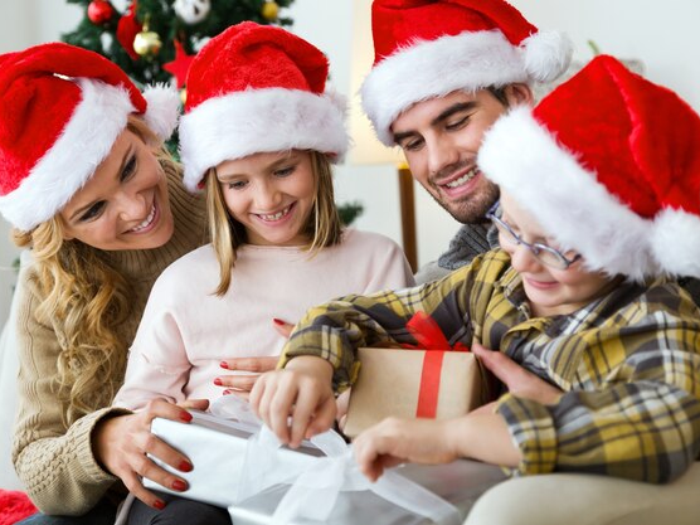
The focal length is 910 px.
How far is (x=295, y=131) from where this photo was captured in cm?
162

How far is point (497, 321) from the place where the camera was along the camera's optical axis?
51.4 inches

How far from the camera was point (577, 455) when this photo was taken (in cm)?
98

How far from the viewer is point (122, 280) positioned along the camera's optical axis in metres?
1.87

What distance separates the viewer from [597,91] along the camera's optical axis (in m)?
1.14

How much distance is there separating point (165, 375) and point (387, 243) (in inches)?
18.8

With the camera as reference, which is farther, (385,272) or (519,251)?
(385,272)

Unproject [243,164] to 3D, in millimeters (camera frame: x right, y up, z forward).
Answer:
(-191, 176, 1633)

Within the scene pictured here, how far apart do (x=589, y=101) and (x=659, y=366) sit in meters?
0.34

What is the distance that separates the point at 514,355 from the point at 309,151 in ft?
2.05

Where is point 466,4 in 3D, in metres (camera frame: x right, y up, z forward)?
(0.22, 0.49, 1.74)

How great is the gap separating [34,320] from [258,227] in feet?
1.67

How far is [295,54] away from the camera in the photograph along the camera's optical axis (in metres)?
1.73

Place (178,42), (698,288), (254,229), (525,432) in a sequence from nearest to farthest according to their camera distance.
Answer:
1. (525,432)
2. (698,288)
3. (254,229)
4. (178,42)

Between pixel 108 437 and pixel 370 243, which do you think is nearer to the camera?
pixel 108 437

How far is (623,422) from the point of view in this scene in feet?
3.14

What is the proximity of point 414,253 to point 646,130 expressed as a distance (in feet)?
8.51

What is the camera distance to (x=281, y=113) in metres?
1.62

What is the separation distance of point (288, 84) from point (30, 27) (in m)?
3.06

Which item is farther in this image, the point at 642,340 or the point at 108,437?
the point at 108,437

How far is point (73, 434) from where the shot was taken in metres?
1.52

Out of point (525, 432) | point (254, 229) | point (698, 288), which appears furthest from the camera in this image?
point (254, 229)

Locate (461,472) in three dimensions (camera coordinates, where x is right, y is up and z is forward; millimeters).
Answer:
(129, -244, 1055)
